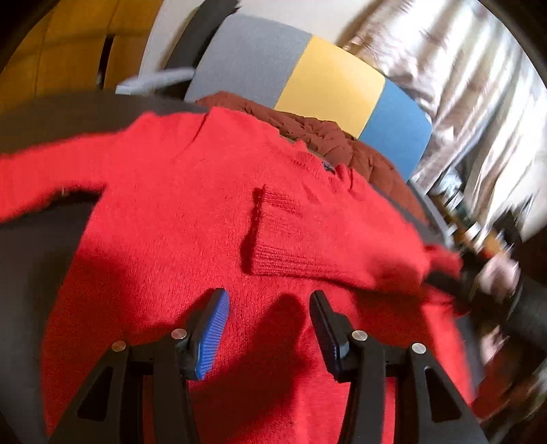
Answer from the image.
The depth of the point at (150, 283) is 103 mm.
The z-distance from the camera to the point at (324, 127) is 558 mm.
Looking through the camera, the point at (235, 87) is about 682 mm away.
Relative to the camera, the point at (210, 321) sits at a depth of 82 mm.
